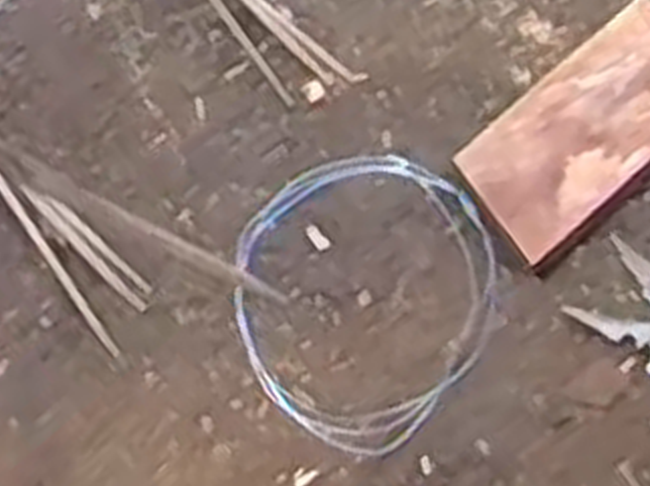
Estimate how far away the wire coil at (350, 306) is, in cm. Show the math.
Opposite edges: (365, 155), (365, 458)
True size ~ 19.2 cm
Size in pixels = 458 - 155 = 303 px
Focal length ~ 1420 px
Distance = focal length * true size / size in pixels = 1420 * 19.2 / 303 = 90.0 cm
